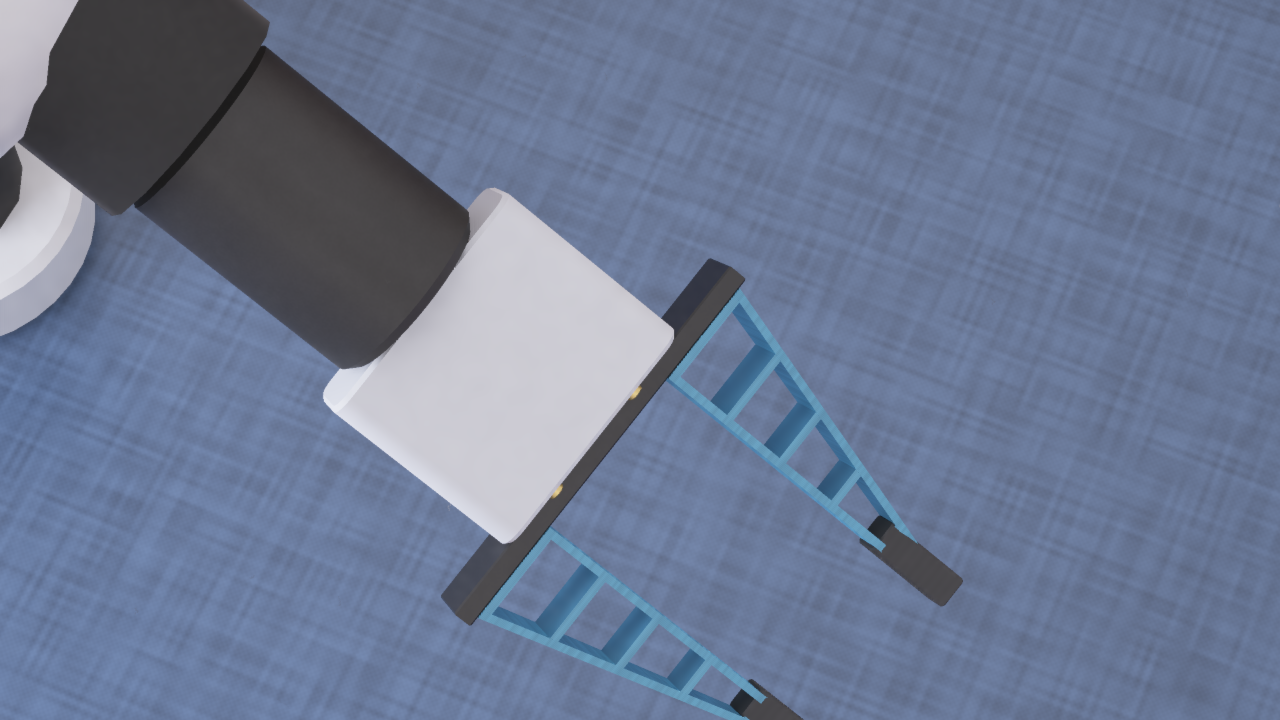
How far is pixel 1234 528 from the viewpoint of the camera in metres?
1.218

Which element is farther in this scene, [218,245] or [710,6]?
[710,6]

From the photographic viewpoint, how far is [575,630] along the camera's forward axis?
1201 mm

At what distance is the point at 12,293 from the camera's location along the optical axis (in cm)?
123.0

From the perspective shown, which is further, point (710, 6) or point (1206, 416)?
point (710, 6)

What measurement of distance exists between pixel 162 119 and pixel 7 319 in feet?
1.486

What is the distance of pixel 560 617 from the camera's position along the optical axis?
2.884 feet

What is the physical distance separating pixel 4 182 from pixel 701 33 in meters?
0.290

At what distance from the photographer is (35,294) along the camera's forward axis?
1242 millimetres

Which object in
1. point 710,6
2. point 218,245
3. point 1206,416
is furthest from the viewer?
point 710,6

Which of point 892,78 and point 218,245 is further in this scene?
point 892,78

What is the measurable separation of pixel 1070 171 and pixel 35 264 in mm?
409

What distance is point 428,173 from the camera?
4.222ft

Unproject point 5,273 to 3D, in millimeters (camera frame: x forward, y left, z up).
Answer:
(1229, 243, 33)

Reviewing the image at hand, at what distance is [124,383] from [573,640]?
404mm

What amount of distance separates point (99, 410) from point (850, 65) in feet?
1.091

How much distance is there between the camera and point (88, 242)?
1.266 m

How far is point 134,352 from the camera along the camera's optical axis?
1.253 m

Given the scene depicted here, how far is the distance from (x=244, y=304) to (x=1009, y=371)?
30.0 centimetres

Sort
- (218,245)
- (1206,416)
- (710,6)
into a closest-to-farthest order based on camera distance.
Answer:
1. (218,245)
2. (1206,416)
3. (710,6)

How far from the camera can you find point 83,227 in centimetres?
125.5

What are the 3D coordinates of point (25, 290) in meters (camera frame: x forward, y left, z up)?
(1.234, 0.236, 0.027)

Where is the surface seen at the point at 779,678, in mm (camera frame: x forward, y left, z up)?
(1192, -52, -118)
